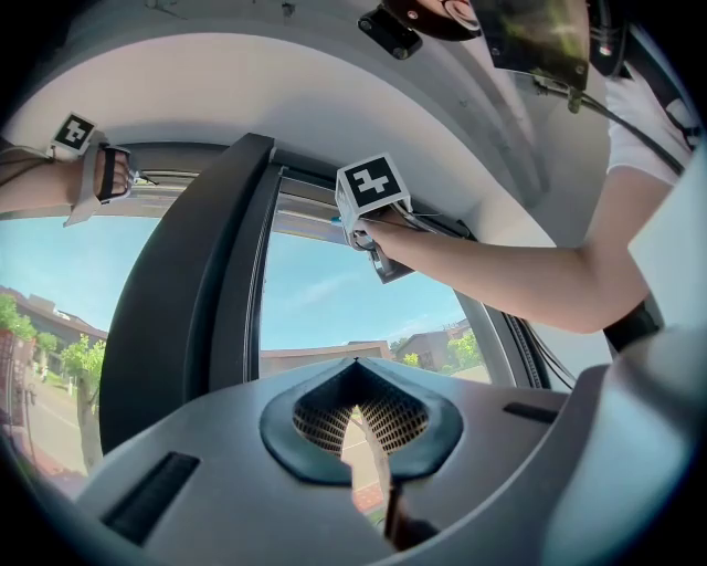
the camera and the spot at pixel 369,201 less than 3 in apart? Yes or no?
No
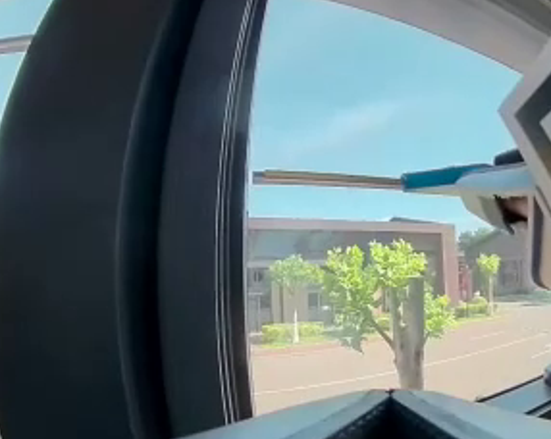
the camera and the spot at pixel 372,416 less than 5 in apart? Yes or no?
Yes
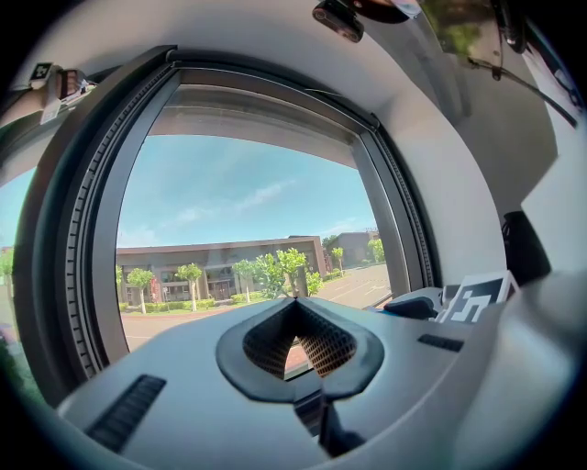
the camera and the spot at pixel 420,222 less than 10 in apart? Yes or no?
No
